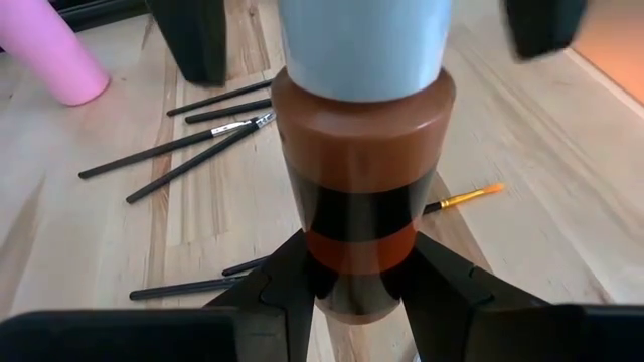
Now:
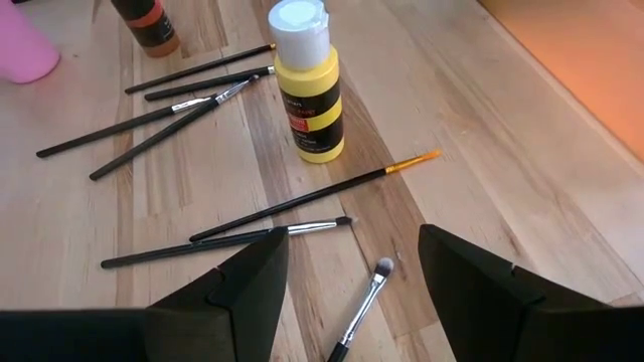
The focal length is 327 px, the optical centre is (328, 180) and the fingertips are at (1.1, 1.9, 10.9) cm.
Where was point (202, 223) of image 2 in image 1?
[236, 256]
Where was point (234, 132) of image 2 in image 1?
[274, 156]
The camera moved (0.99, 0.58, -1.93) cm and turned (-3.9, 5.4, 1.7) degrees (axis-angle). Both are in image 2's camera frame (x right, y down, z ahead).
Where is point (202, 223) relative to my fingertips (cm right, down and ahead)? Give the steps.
Same point in image 1: (236, 256)
Lens distortion: small
Corrected for the turn = (236, 256) rotated by (3.9, -5.4, -1.7) degrees = (205, 238)
Disparity in y = 238 − 223 = 15 px
Pixels from centre = 238 − 180 = 58 px
Depth = (focal length × move down − pixels from centre × move ahead) ÷ disparity = (327 × 0.58 − 58 × (-1.93)) ÷ 15 = (189.66 − (-111.94)) ÷ 15 = 301.6 ÷ 15 = 20.1 cm
Right of the camera = (x − centre x) × depth ÷ focal length = (202 − 328) × 20.1 ÷ 327 = -7.7 cm
Down from the camera = (y − centre y) × depth ÷ focal length = (223 − 180) × 20.1 ÷ 327 = 2.6 cm
Offset = (right, down, depth) − fingertips = (-7.7, 2.6, 20.1) − (1.1, 1.9, 10.9) = (-8.8, 0.7, 9.2) cm
Is that point where the fingertips would close? no
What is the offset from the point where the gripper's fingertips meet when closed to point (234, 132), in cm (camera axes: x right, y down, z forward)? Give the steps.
Same point in image 1: (274, 156)
Lens distortion: small
Corrected for the turn = (274, 156) rotated by (3.9, -5.4, -1.7) degrees = (240, 135)
Disparity in x = 240 − 234 = 6 px, too small to triangulate
Depth ≈ 24.4 cm
Right of the camera = (x − centre x) × depth ÷ focal length = (234 − 328) × 24.4 ÷ 327 = -7.0 cm
Down from the camera = (y − centre y) × depth ÷ focal length = (132 − 180) × 24.4 ÷ 327 = -3.6 cm
Offset = (right, down, depth) − fingertips = (-7.0, -3.6, 24.4) − (1.1, 1.9, 10.9) = (-8.1, -5.5, 13.5) cm
Is that point where the fingertips would close? no
